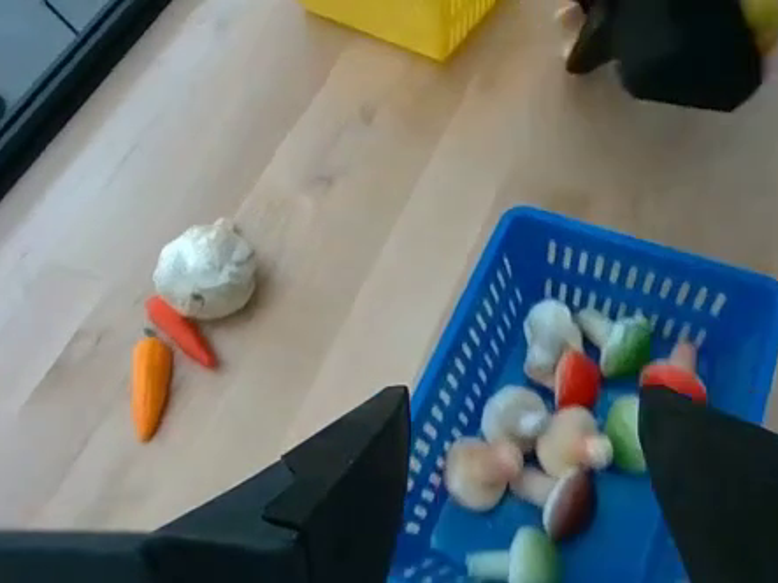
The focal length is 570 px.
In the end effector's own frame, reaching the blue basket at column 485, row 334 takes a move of 0.005 m left, 0.031 m down and 0.127 m forward.
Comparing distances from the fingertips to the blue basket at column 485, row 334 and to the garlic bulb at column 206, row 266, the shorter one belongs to the blue basket.
